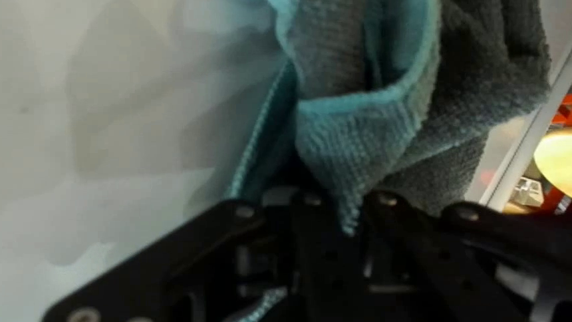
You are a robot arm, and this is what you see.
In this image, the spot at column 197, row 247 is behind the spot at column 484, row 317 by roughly 0.8 inches.
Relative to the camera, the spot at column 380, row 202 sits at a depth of 5.3 inches.
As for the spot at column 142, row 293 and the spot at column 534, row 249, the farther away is the spot at column 534, row 249.
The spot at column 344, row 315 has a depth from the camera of 3.2 inches.
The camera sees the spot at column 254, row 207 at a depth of 4.9 inches.
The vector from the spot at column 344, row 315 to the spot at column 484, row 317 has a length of 0.9 inches.
